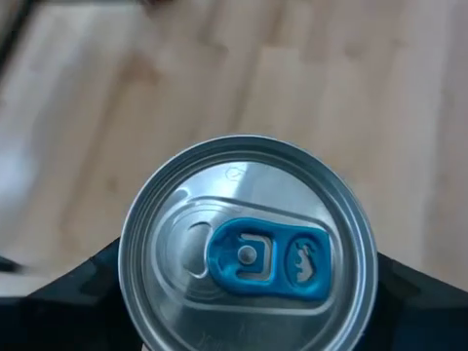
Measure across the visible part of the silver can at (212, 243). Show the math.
Physical size ≈ 5.8 cm
Opposite edges: (121, 243), (373, 243)
Size in pixels = 373 - 121 = 252 px
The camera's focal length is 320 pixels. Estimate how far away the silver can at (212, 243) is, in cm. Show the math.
Distance from the camera = focal length · physical size / size in pixels = 320 · 5.8 / 252 = 7.4 cm
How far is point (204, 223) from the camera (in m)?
0.073
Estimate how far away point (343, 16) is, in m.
0.349
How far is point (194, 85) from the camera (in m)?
0.376
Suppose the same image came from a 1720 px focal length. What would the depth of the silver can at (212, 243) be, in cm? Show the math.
Distance from the camera = focal length · physical size / size in pixels = 1720 · 5.8 / 252 = 39.6 cm
